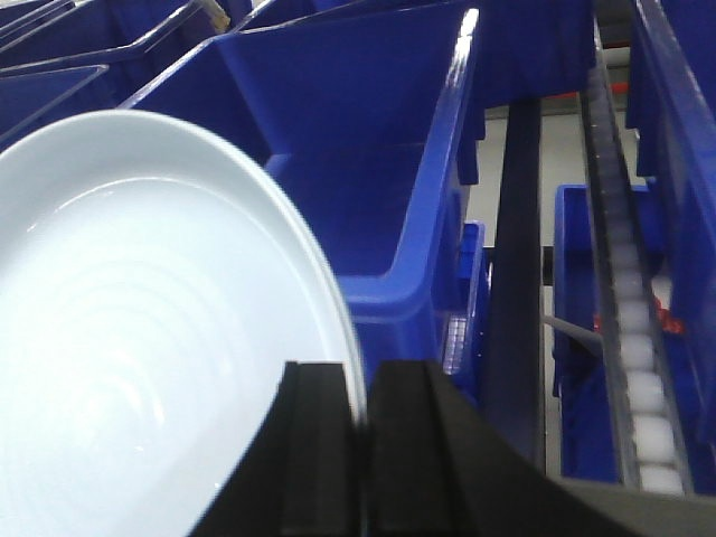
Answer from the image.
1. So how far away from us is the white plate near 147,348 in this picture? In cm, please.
16.4 centimeters
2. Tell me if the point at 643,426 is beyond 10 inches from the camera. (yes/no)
Yes
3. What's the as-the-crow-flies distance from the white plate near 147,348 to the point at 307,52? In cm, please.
60.5 centimeters
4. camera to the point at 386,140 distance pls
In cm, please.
75.4 centimeters
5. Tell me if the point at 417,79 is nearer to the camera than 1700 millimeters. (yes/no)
Yes
